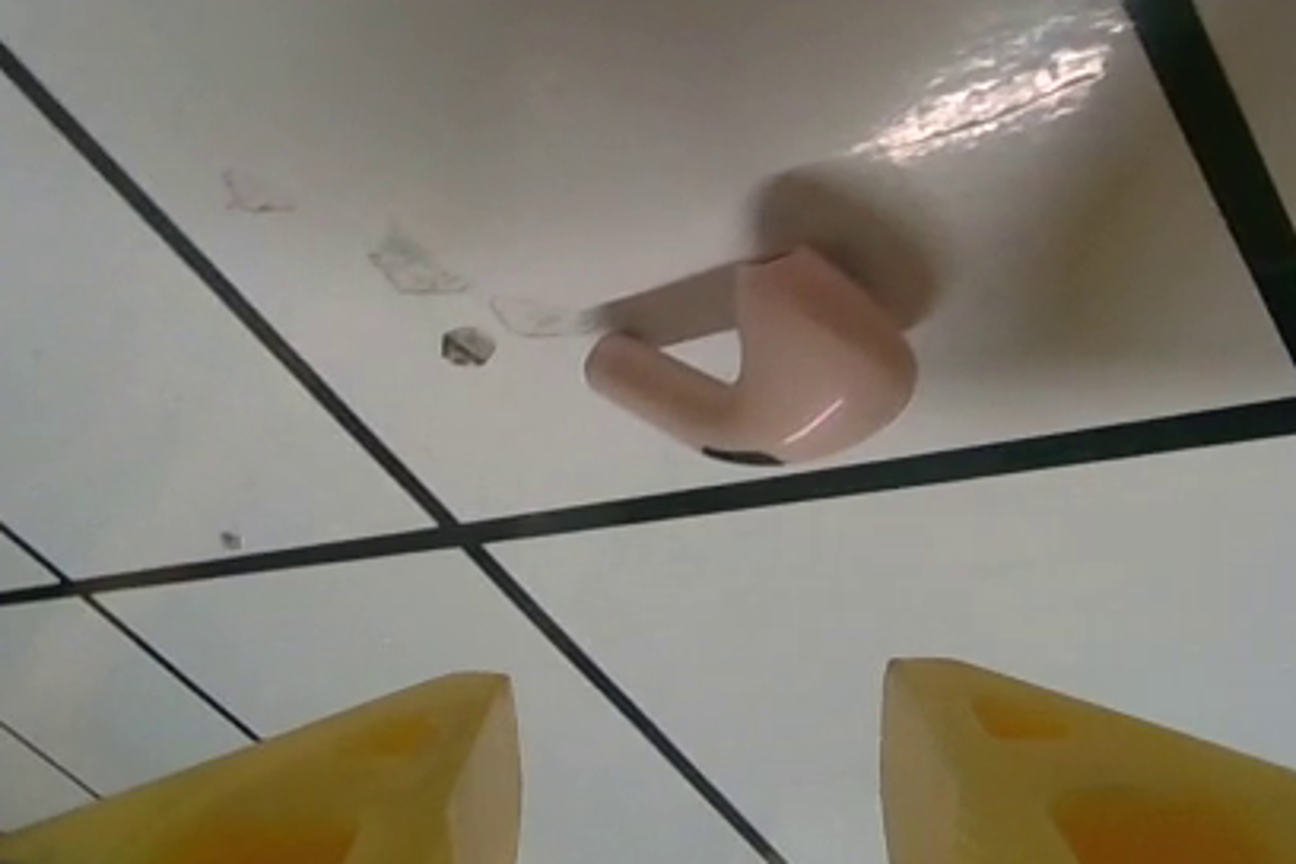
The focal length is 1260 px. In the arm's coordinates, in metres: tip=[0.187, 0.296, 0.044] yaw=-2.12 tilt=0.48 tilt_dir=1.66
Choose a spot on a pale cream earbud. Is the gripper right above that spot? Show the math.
Pale cream earbud: pixel (830, 370)
Spot straight below the gripper: (828, 418)
Gap right in the image ≈ 0.002 m
Gap up in the image ≈ 0.018 m
Image right, in the arm's axes = (cos(yaw), sin(yaw)) = (cos(-2.12), sin(-2.12)) = (-0.522, -0.853)
Image up, in the arm's axes = (-sin(yaw), cos(yaw)) = (0.853, -0.522)
Move = gap right × image right + gap up × image up = 0.002 × (-0.522, -0.853) + 0.018 × (0.853, -0.522) = (0.014, -0.011) m
Target = tip + move = (0.187, 0.296) + (0.014, -0.011) = (0.201, 0.285) m
Length of the move = √(0.014² + (-0.011)²) = 0.018 m
Lined up (within 0.02 m)? 0.018 < 0.02, so yes
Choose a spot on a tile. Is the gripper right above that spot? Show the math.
Tile: pixel (1202, 592)
Spot straight below the gripper: (828, 418)
Gap right in the image ≈ 0.036 m
Gap up in the image ≈ -0.011 m
Image right, in the arm's axes = (cos(yaw), sin(yaw)) = (cos(-2.12), sin(-2.12)) = (-0.522, -0.853)
Image up, in the arm's axes = (-sin(yaw), cos(yaw)) = (0.853, -0.522)
Move = gap right × image right + gap up × image up = 0.036 × (-0.522, -0.853) + (-0.011) × (0.853, -0.522) = (-0.028, -0.025) m
Target = tip + move = (0.187, 0.296) + (-0.028, -0.025) = (0.159, 0.271) m
Length of the move = √((-0.028)² + (-0.025)²) = 0.038 m
Lined up (within 0.02 m)? 0.038 ≥ 0.02, so no
